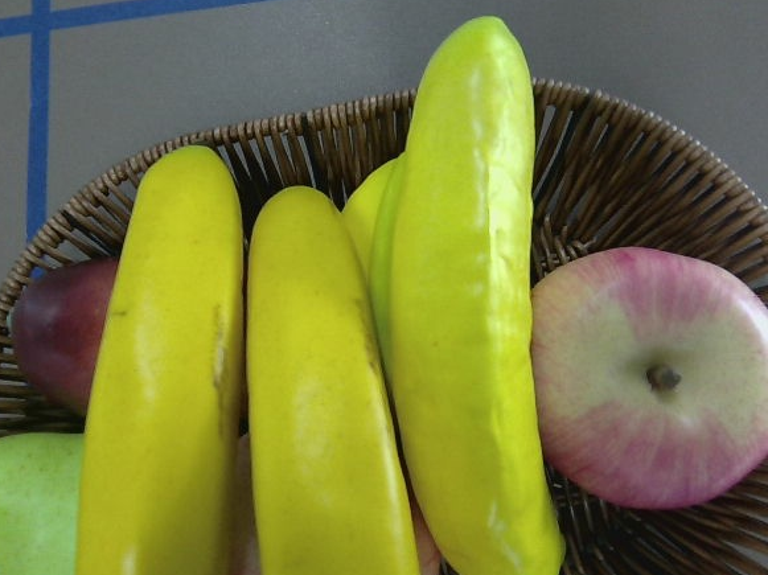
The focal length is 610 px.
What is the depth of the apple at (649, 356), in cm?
17.7
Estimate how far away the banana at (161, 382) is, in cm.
16.1
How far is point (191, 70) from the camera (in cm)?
29.3
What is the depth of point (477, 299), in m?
0.158
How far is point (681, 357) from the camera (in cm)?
17.2
